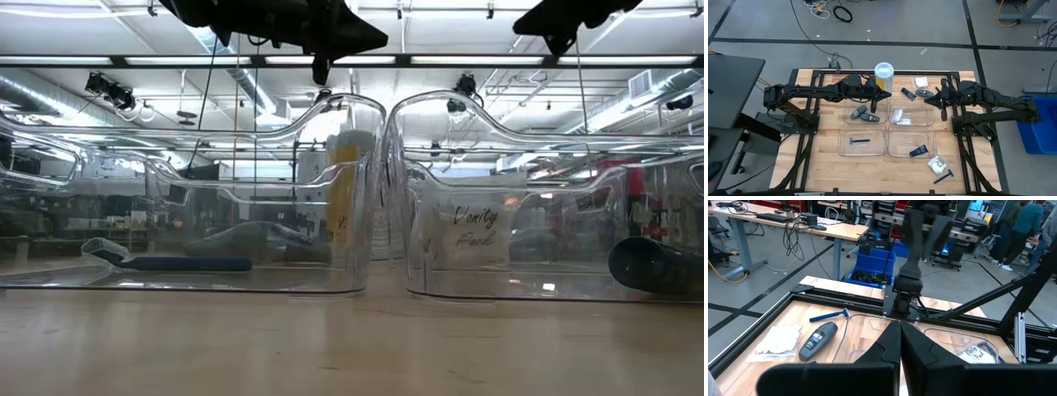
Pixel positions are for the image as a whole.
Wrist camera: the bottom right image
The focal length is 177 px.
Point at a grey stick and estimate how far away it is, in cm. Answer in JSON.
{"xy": [818, 339], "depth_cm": 42.0}
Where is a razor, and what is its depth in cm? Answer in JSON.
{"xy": [829, 315], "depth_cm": 53.6}
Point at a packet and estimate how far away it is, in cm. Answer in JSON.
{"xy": [778, 338], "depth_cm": 41.2}
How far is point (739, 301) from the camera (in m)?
1.793
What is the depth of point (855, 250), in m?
3.514
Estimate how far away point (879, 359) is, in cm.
6.2
